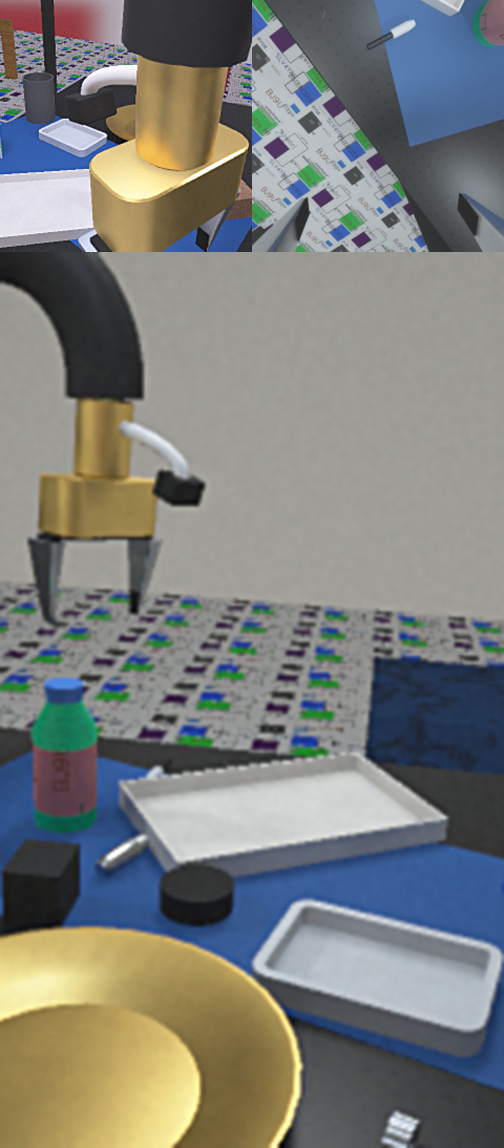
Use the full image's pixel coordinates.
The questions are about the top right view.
**What's the along-axis gap between the gripper tips and the plug?**
Around 11 cm forward.

**how far should the hand go to the side and up or down to be in front of the plug**
Slide 2 cm right and 13 cm up.

